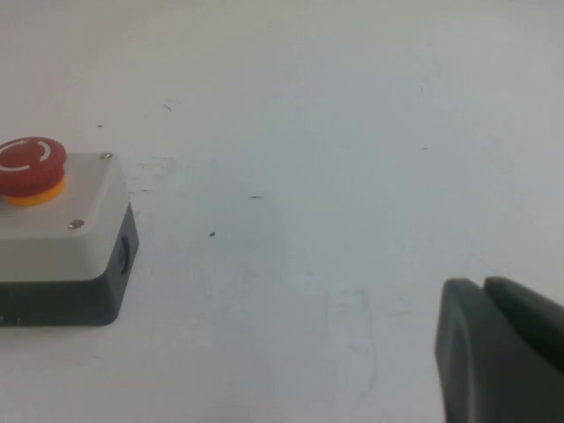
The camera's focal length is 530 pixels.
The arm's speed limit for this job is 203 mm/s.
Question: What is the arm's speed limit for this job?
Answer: The arm's speed limit is 203 mm/s.

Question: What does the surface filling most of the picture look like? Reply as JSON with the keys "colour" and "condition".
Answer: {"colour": "pale grey-white", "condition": "scuffed, with small dark marks"}

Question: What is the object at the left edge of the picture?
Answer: An emergency stop button box

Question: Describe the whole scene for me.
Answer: The view shows a pale, mostly empty surface with a few small dark marks on it. A grey and black box with a red emergency stop button sits at the left, partly cut off by the frame. A dark shape, probably part of the gripper, pokes in at the lower right.

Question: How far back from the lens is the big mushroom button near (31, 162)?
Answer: About 0.251 m.

